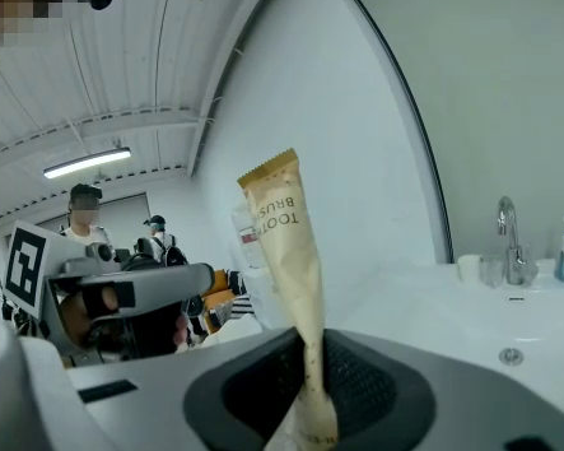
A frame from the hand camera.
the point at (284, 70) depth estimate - 102.5 cm
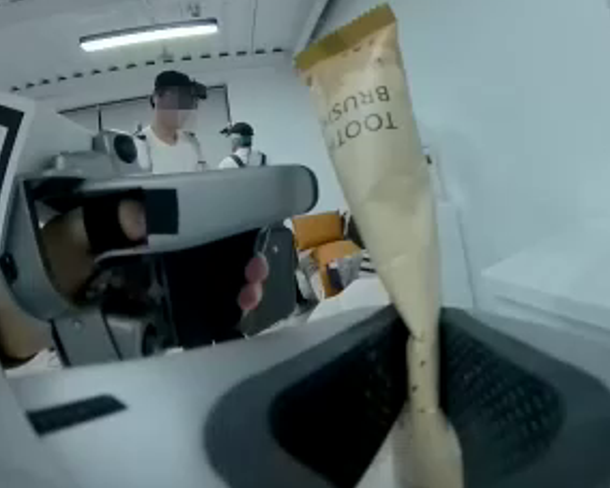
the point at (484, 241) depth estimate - 140.4 cm
